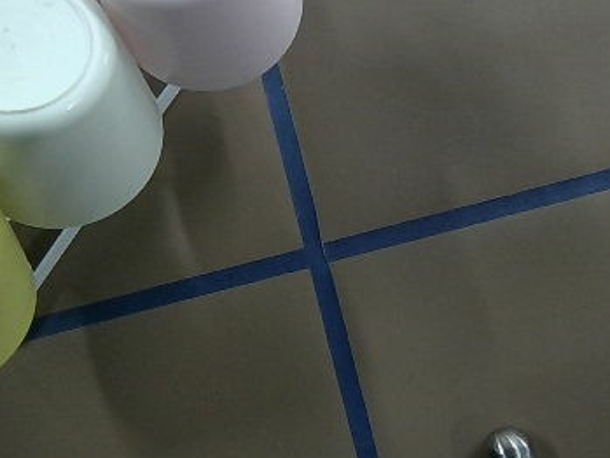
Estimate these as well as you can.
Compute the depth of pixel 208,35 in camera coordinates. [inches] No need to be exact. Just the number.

11

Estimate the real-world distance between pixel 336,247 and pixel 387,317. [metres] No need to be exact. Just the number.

0.04

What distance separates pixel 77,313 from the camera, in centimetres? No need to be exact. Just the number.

41

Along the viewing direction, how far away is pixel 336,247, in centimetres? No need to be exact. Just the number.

39

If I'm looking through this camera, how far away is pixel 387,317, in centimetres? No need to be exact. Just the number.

39

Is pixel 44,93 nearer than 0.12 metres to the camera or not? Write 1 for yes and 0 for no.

0

